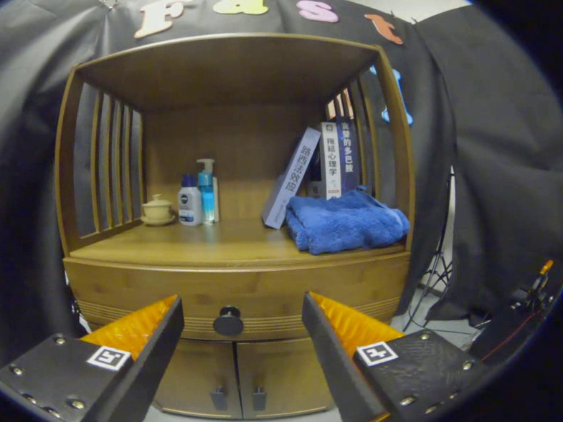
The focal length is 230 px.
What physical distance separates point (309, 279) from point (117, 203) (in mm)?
432

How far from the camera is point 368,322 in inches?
4.09

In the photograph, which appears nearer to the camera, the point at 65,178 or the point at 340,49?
the point at 65,178

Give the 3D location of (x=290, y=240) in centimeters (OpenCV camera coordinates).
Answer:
(1.5, 5.5, 38.6)

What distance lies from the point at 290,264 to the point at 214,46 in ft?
1.29

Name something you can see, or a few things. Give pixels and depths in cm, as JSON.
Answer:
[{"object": "drawer", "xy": [167, 286], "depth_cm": 26.2}, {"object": "blue towel", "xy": [346, 223], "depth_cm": 29.8}, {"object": "cup", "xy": [157, 210], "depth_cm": 49.2}, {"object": "cabinet", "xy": [239, 286], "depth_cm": 27.5}, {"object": "counter", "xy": [210, 242], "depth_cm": 37.5}]

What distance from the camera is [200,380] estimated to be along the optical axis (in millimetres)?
293

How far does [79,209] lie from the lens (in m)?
0.53

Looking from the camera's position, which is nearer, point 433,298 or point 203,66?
point 203,66

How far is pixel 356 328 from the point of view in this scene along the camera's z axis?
0.329 ft

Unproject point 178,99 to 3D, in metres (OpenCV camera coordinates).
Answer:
(-0.246, -0.324, 0.483)

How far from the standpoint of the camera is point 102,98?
1.056ft

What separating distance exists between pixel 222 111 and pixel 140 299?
0.56 metres

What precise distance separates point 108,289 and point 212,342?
0.584 feet

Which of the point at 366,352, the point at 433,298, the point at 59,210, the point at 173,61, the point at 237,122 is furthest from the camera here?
the point at 433,298

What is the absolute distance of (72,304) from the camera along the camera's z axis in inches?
19.26

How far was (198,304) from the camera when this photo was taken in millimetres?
271

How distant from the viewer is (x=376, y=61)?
0.31 meters
